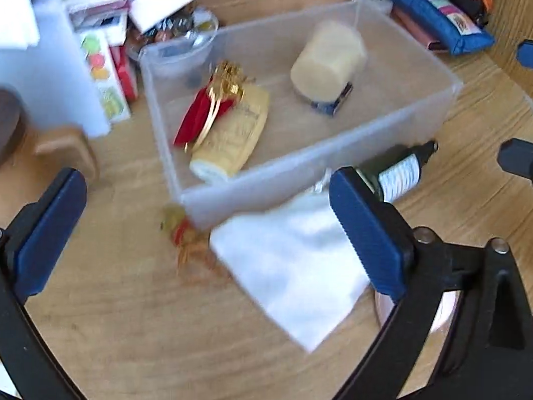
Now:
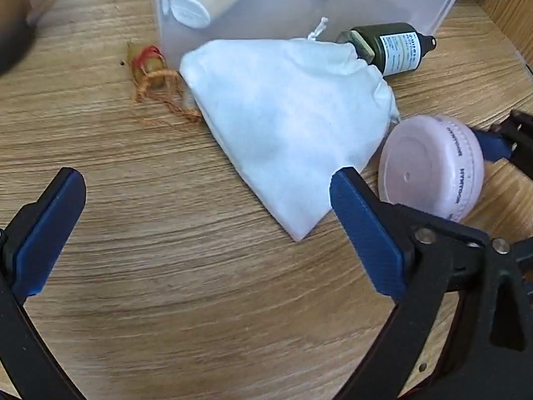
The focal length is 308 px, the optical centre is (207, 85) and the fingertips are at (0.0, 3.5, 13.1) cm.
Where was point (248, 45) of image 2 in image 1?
[263, 222]
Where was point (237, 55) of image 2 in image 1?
[255, 233]
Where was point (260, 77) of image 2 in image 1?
[274, 250]
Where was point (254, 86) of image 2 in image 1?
[270, 257]
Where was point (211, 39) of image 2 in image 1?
[233, 212]
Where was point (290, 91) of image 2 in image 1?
[298, 257]
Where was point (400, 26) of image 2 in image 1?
[399, 150]
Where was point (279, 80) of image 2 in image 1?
[289, 250]
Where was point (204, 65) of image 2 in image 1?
[229, 242]
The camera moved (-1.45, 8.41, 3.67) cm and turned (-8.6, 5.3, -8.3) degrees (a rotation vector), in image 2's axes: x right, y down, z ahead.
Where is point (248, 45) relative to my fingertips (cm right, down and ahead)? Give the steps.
In image 1: (263, 222)
Lens distortion: too large to triangulate
Depth ≈ 15.8 cm
Right of the camera = (x - centre x) * depth / focal length = (248 - 207) * 15.8 / 308 = 2.1 cm
Down from the camera = (y - centre y) * depth / focal length = (45 - 85) * 15.8 / 308 = -2.1 cm
From the fingertips = (right, down, depth) - fingertips = (2.1, -2.1, 15.8) - (0.0, 3.5, 13.1) = (2.1, -5.6, 2.7) cm
If I closed now, would that point be between the fingertips? no
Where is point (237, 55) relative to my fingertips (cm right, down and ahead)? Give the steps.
In image 1: (255, 233)
Lens distortion: too large to triangulate
Depth ≈ 15.6 cm
Right of the camera = (x - centre x) * depth / focal length = (237 - 207) * 15.6 / 308 = 1.5 cm
Down from the camera = (y - centre y) * depth / focal length = (55 - 85) * 15.6 / 308 = -1.5 cm
From the fingertips = (right, down, depth) - fingertips = (1.5, -1.5, 15.6) - (0.0, 3.5, 13.1) = (1.5, -5.0, 2.5) cm
If I closed now, would that point be between the fingertips? no
